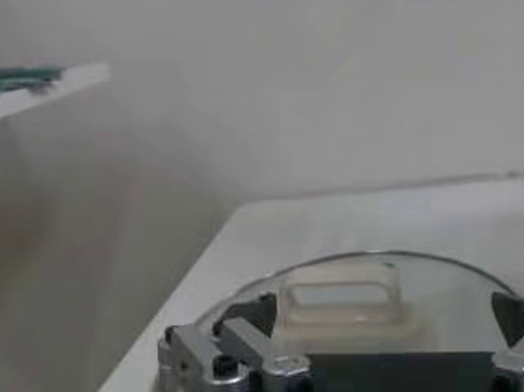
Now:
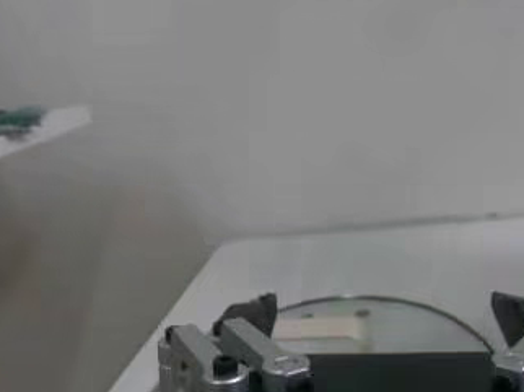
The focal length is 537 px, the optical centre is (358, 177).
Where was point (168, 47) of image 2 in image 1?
[184, 6]
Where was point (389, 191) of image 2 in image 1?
[408, 150]
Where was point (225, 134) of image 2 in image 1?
[242, 94]
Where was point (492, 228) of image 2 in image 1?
[512, 186]
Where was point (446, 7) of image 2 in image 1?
out of view
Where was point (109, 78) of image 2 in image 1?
[125, 38]
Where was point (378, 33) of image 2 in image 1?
out of view
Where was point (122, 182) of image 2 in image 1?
[140, 144]
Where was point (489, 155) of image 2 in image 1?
[509, 112]
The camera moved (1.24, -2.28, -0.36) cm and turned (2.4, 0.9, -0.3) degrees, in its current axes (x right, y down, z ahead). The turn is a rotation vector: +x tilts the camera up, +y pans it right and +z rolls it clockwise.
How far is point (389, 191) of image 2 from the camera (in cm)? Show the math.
Match in image 1: (408, 150)
Lens distortion: small
Corrected for the turn = (408, 150) rotated by (-2.4, -0.9, 0.3) degrees = (400, 173)
Parallax in y = 173 - 191 = -18 px
Pixels from centre = 173 - 177 = -4 px
Depth = (focal length · move down - pixels from centre · move ahead) / parallax = (537 · (-2.28) - (-4) · (-0.36)) / (-18) = (-1224.36 - 1.44) / (-18) = -1225.8 / (-18) = 68.1 cm
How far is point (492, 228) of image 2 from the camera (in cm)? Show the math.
Match in image 1: (512, 186)
Lens distortion: small
Corrected for the turn = (512, 186) rotated by (-2.4, -0.9, 0.3) degrees = (503, 209)
Parallax in y = 209 - 228 = -19 px
Pixels from centre = 209 - 177 = 32 px
Depth = (focal length · move down - pixels from centre · move ahead) / parallax = (537 · (-2.28) - 32 · (-0.36)) / (-19) = (-1224.36 - (-11.52)) / (-19) = -1212.84 / (-19) = 63.8 cm
